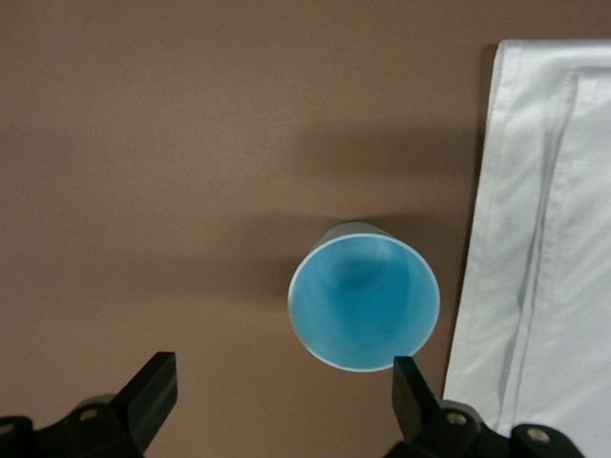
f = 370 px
How far off is the cup at pixel (363,301) from whoever took this picture, in cm? A rough figure will do. Leave out the unit.
=> 26
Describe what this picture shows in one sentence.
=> A cup with a light blue inside sits on a brown surface beside a folded white cloth, with two black gripper fingers at the bottom edge.
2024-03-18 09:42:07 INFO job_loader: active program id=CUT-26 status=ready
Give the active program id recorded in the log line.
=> CUT-26
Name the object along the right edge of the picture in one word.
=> Cloth
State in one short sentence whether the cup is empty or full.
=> The cup looks empty.
